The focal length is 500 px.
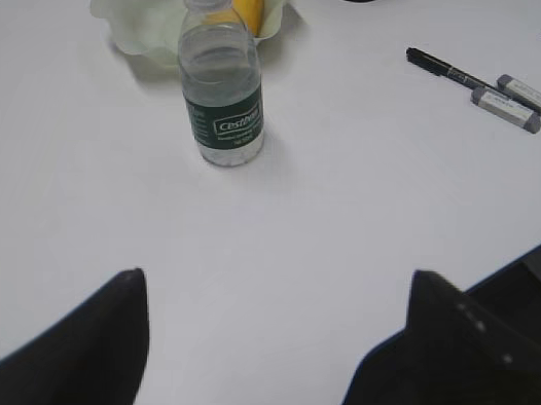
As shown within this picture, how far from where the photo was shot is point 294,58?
52.0 centimetres

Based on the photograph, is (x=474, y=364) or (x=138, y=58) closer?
(x=474, y=364)

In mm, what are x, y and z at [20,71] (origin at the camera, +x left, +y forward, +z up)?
(261, 521, 137)

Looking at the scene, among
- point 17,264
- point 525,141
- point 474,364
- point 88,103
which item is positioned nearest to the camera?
point 474,364

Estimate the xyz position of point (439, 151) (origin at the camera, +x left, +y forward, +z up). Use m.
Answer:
(-0.148, 0.444, 0.045)

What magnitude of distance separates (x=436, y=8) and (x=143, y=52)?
0.328m

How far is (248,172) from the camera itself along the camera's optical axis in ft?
1.433

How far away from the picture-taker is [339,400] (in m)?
0.331

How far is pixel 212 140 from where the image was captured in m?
0.409

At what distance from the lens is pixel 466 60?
1.675 feet

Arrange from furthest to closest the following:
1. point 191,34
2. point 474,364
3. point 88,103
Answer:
point 88,103 > point 191,34 > point 474,364

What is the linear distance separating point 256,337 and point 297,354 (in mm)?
30

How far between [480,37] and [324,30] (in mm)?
164

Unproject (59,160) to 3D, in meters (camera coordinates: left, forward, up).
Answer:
(0.189, 0.451, 0.037)

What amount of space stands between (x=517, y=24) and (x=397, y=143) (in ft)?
0.735

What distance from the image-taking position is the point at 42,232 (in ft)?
1.341

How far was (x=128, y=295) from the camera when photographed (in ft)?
0.347

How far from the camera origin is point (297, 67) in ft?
1.679

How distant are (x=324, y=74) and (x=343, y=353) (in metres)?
0.278

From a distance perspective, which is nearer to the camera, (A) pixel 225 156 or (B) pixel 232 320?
(B) pixel 232 320

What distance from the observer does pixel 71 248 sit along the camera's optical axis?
0.400 meters
